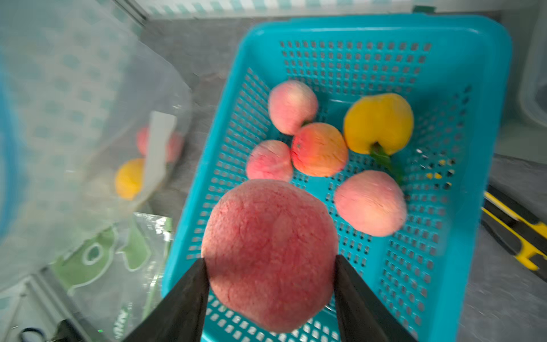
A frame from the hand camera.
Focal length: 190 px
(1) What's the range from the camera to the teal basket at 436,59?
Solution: Close to 20.2 cm.
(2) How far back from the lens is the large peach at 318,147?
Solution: It's about 23.4 cm away.
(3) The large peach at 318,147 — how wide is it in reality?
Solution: Approximately 7.2 cm.
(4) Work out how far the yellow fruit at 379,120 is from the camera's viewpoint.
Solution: Looks like 21.6 cm.
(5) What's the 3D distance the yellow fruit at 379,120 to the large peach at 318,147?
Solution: Around 7.2 cm.
